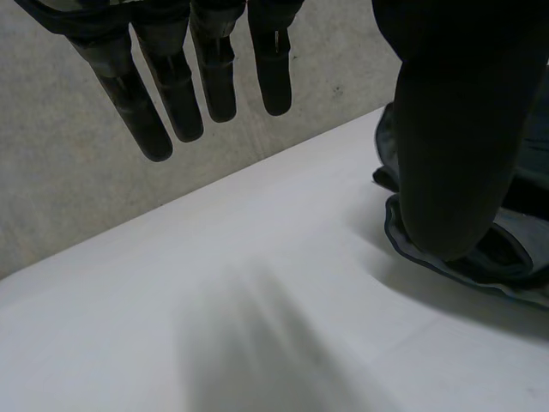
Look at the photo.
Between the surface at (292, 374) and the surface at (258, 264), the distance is 6 inches.
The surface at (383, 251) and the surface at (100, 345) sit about 11 inches from each other.
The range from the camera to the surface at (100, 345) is 13 inches.
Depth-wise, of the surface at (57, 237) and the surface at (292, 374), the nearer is the surface at (292, 374).
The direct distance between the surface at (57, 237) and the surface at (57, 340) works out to 12 inches.
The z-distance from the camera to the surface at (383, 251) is 12 inches.
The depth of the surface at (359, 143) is 23 inches.
